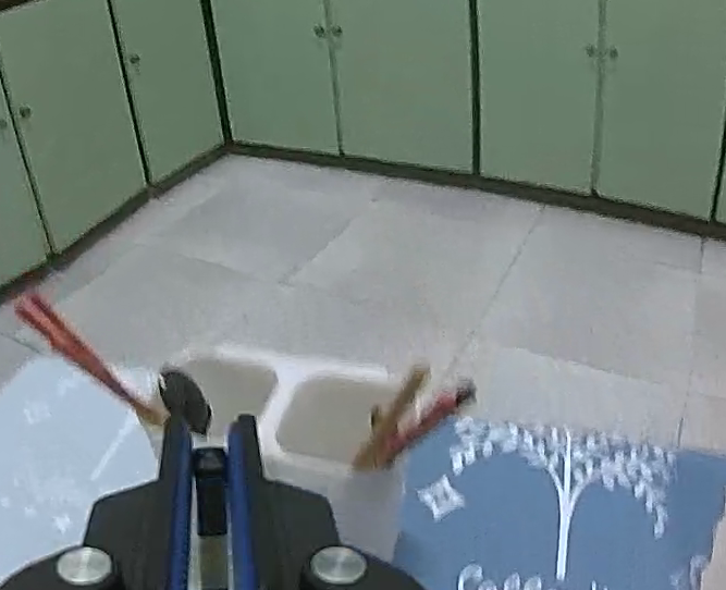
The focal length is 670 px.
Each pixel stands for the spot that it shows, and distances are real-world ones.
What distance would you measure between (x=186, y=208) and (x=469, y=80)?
0.95 metres

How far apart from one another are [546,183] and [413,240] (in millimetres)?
460

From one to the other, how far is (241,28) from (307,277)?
3.166 feet

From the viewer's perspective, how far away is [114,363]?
1386 mm

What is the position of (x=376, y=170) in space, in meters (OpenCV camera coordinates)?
(0.049, -0.403, 2.159)

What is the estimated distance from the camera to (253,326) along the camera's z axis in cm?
149.7

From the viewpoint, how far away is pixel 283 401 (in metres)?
0.36

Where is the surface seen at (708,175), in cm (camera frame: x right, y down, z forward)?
(96.0, -30.5, 162.9)

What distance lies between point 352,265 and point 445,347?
39.6cm

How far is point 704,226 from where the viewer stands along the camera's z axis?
1709 mm

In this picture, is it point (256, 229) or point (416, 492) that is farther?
point (256, 229)

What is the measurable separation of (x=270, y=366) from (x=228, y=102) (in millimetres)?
2050

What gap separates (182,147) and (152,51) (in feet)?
1.16

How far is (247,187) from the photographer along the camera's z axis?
2.11 meters

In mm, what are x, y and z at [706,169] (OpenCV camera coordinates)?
(953, -320, 1620)

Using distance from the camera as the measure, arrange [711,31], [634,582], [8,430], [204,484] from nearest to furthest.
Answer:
[204,484], [634,582], [8,430], [711,31]

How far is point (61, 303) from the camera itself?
1587 millimetres

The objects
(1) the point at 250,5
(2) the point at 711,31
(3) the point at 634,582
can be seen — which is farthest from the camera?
(1) the point at 250,5

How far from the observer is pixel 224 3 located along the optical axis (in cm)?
203.3

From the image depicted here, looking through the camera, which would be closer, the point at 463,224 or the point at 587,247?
the point at 587,247

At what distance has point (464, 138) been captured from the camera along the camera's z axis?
1.94m

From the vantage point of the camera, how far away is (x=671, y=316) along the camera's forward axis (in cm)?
144.9

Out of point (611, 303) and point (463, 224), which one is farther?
point (463, 224)
